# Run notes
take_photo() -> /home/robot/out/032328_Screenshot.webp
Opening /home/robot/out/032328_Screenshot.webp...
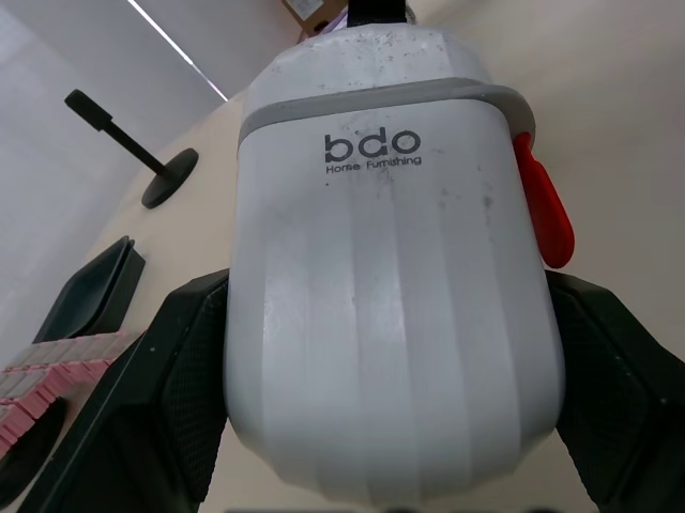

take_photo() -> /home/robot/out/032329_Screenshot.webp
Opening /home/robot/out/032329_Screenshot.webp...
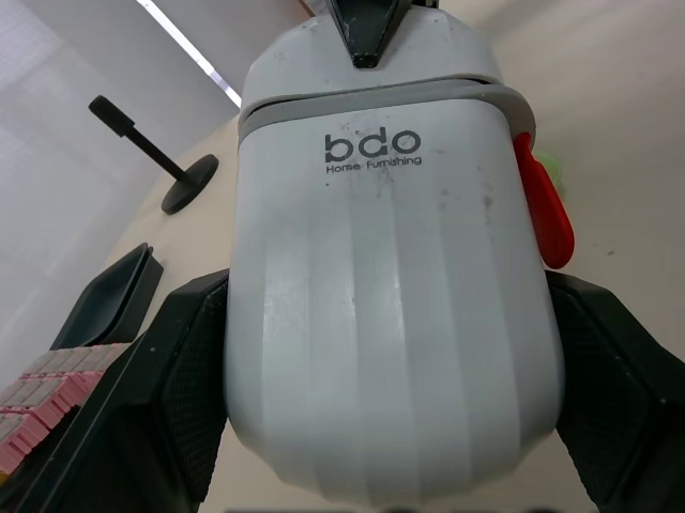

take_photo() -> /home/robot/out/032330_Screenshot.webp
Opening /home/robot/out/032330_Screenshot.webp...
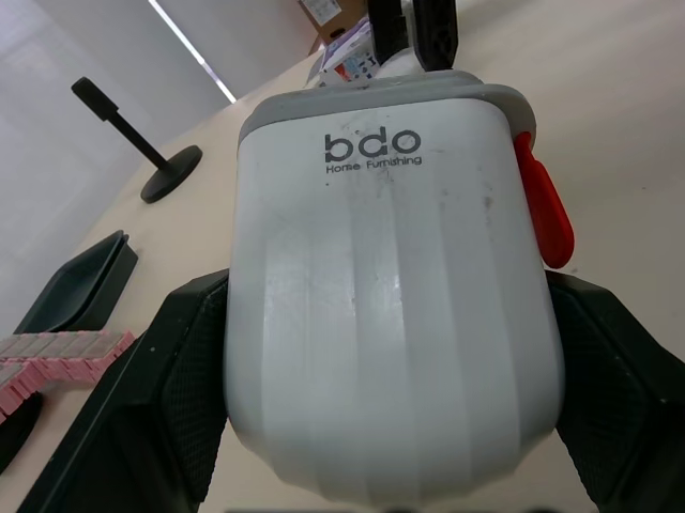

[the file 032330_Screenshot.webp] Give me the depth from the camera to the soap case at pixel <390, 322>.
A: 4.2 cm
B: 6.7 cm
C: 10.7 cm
B
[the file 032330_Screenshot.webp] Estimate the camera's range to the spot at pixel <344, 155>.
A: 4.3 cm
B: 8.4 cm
B
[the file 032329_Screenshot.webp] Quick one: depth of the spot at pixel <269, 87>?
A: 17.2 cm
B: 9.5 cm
B
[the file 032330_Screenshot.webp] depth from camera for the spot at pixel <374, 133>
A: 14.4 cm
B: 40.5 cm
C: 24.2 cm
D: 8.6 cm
D
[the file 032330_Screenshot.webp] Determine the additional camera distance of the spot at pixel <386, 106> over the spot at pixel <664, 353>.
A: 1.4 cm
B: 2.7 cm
B
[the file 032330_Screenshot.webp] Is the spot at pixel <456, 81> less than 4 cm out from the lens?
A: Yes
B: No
B
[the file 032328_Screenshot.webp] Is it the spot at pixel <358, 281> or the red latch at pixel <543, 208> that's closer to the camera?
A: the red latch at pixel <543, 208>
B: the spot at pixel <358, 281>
B
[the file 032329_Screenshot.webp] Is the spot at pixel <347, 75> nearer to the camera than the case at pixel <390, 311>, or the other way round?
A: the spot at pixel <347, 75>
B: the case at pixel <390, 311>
B
